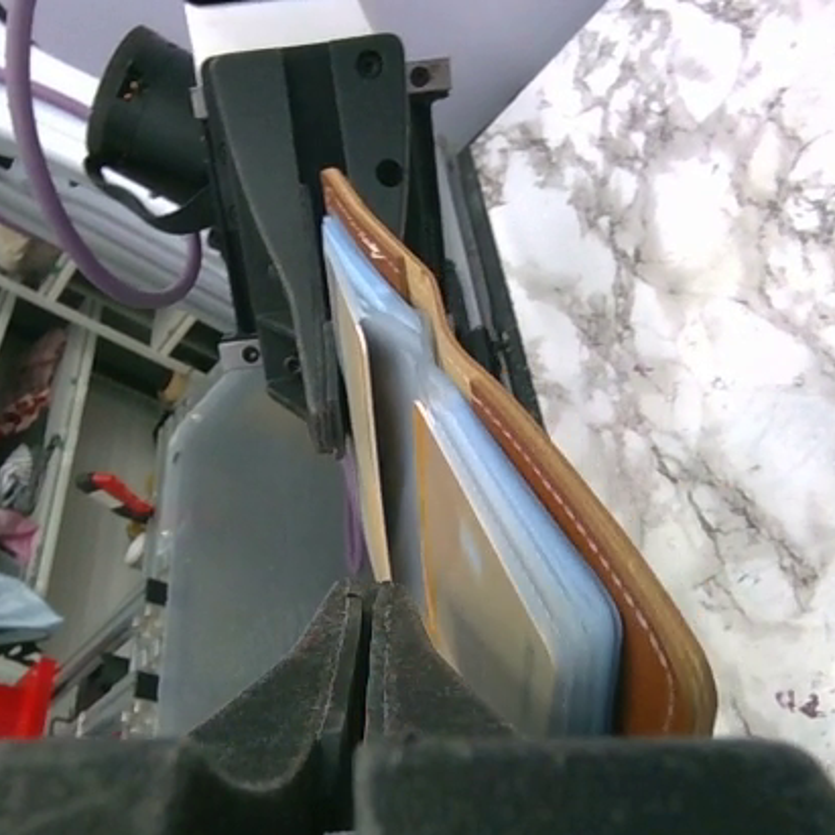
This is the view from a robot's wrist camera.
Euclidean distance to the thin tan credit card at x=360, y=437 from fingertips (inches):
2.1
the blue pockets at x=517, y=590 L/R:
right
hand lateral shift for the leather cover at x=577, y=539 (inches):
1.2 right
